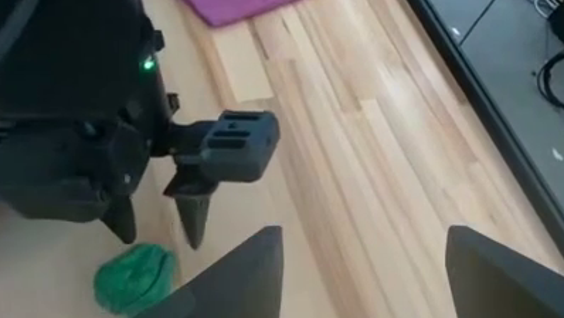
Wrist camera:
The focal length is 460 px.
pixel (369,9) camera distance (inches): 24
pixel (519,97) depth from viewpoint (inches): 77
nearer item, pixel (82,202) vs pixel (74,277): pixel (82,202)
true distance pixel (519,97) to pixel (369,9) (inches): 65
